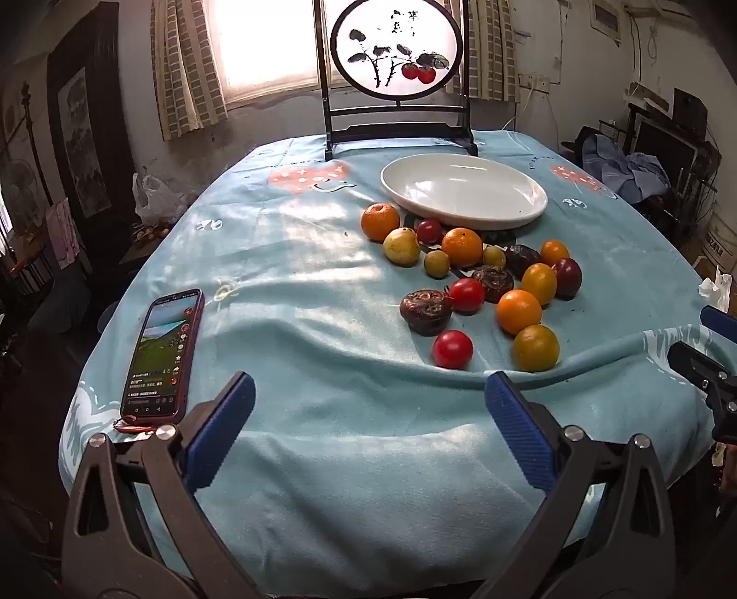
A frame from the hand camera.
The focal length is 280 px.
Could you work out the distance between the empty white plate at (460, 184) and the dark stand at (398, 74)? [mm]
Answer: 346 mm
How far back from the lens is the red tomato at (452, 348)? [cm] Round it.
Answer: 19 cm
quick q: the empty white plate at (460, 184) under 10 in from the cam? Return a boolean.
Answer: False
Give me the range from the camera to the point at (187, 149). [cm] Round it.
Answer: 110 cm
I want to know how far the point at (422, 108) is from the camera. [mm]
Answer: 572 mm
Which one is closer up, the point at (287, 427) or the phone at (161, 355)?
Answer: The point at (287, 427)
